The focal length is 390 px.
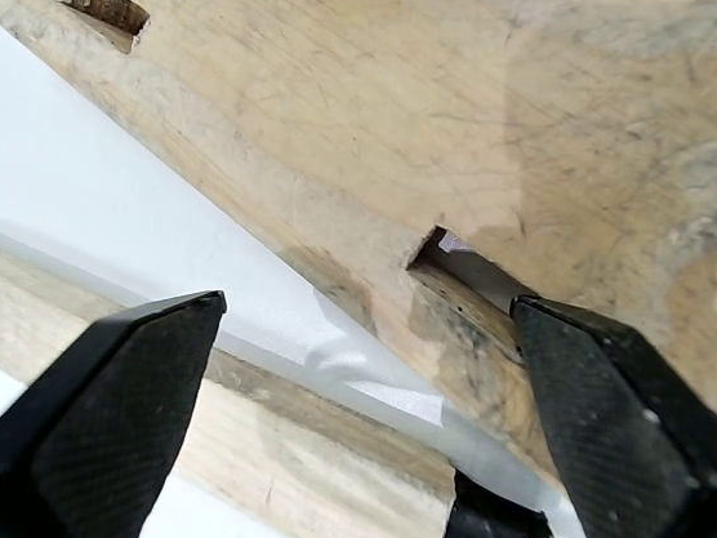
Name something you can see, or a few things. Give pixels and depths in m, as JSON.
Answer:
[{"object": "board", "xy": [482, 112], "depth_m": 0.093}]

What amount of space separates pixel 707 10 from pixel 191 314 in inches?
4.93

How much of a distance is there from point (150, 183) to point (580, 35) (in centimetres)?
13.8

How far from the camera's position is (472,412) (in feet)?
0.31

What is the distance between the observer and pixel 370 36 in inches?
3.98

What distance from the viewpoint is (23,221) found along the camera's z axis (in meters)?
0.16

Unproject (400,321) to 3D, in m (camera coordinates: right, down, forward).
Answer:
(0.011, 0.014, 0.100)

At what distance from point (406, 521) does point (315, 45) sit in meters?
0.13

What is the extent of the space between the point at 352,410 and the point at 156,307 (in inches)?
2.72

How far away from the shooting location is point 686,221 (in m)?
0.08

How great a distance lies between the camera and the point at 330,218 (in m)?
0.10

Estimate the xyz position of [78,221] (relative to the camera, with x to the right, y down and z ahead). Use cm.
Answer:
(-10.5, -1.8, 15.4)

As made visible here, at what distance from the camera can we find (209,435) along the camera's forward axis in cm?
11.7

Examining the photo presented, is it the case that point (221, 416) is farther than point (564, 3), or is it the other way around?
point (221, 416)

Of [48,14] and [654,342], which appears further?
[48,14]

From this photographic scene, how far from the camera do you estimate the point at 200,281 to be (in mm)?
139

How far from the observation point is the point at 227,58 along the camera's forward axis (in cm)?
11.3
